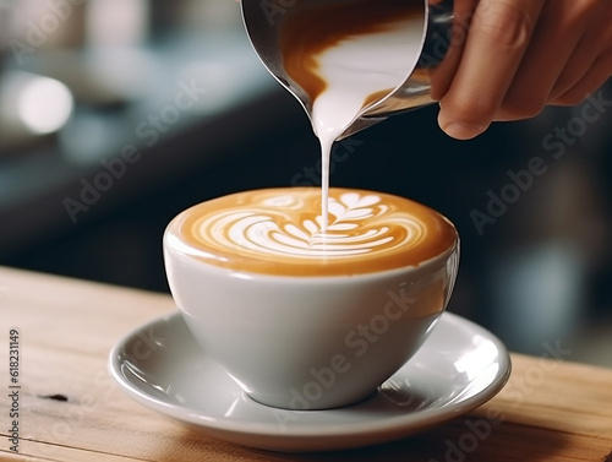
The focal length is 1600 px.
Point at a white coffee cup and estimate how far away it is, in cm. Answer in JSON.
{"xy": [306, 321], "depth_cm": 56.8}
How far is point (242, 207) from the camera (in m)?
0.63
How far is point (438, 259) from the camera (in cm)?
58.3
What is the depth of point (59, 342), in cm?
67.7
